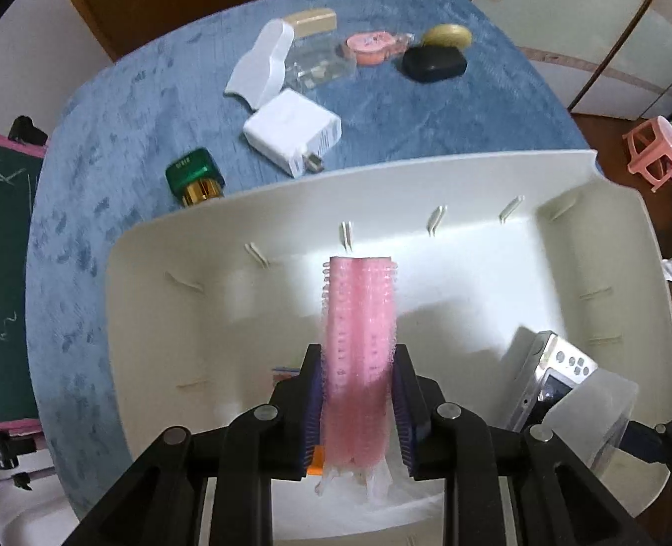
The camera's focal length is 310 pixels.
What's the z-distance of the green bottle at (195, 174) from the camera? 7.6 inches
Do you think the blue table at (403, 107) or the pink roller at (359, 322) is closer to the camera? The pink roller
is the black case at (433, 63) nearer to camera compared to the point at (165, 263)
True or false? False
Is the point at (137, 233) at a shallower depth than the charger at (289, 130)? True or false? True
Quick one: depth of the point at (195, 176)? 7.6 inches
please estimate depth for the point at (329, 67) 9.8 inches
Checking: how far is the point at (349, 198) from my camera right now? 5.8 inches
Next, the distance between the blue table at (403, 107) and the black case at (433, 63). 2.2 inches
